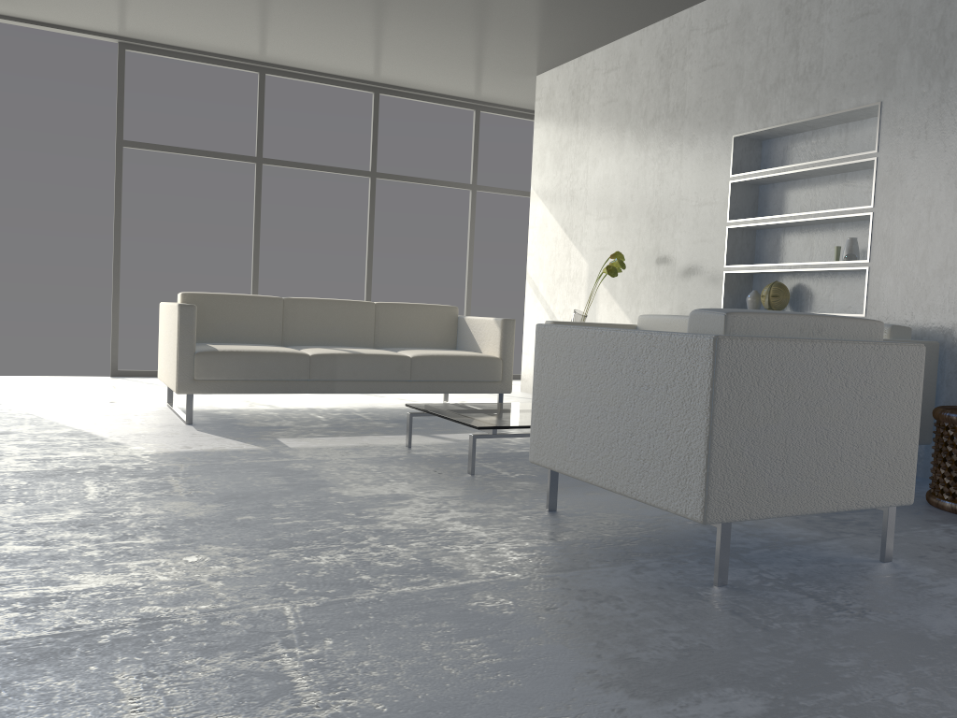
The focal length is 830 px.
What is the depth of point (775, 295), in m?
4.431
